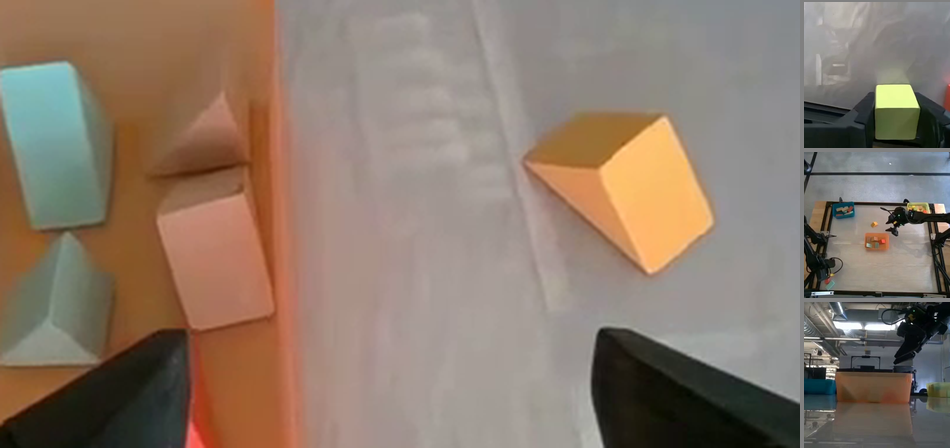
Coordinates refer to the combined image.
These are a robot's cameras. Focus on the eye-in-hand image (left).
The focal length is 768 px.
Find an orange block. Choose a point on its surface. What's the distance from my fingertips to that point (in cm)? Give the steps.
Where the fingertips would meet: at (382, 377), depth ≈ 10.9 cm
Orange block: at (630, 186), depth ≈ 23.1 cm
Ahead = object depth - fingertip depth = 23.1 - 10.9 = 12.2 cm
Right of the fingertips ≈ 8.7 cm
Down from the fingertips ≈ -3.7 cm
Total distance = √(ahead² + right² + down²) = √(12.2² + 8.7² + (-3.7)²) = 15.4 cm
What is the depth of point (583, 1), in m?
0.294
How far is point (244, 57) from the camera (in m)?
0.251
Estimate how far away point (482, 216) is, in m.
0.260
